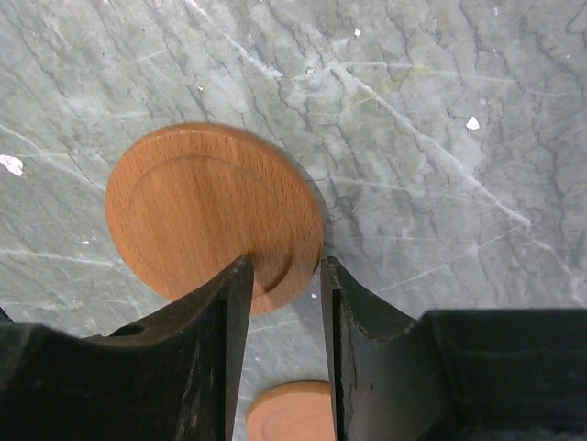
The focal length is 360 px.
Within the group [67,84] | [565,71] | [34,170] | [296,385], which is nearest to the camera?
[565,71]

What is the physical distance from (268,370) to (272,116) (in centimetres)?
13.8

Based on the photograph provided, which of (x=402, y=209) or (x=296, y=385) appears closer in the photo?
(x=402, y=209)

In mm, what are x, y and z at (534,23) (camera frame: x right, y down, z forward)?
(68, -56, 103)

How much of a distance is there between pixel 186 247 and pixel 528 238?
0.14 meters

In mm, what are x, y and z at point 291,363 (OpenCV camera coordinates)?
(-5, 77, 191)

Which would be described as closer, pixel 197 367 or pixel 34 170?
pixel 197 367

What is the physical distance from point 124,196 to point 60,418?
11.8 cm

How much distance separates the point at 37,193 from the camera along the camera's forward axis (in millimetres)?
157

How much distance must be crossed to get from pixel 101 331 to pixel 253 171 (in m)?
0.14

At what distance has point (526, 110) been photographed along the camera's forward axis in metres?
0.12

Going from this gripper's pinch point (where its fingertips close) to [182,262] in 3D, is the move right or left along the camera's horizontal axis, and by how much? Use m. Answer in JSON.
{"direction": "left", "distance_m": 0.048}

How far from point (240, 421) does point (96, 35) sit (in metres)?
0.22

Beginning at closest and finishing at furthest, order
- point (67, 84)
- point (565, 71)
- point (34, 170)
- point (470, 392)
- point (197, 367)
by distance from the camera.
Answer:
point (470, 392) < point (197, 367) < point (565, 71) < point (67, 84) < point (34, 170)

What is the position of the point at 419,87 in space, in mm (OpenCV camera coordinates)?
(38, -42, 116)

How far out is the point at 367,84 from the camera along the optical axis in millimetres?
117

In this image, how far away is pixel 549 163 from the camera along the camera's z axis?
0.12 m

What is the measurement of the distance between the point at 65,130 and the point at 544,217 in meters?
0.18

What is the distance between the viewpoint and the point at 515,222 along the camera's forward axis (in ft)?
0.44

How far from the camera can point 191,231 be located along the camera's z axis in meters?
0.15

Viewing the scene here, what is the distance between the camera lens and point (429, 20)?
4.18 inches

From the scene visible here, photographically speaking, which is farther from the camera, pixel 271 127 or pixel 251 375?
pixel 251 375

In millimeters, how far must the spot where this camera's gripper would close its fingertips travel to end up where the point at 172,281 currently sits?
57

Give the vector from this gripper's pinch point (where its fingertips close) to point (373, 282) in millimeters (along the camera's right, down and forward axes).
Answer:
(35, 11, 8)

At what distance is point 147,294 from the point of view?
0.586 ft

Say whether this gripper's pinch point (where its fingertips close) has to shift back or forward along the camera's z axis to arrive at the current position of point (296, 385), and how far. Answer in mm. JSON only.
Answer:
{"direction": "forward", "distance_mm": 47}

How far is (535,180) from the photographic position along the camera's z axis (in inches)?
4.95
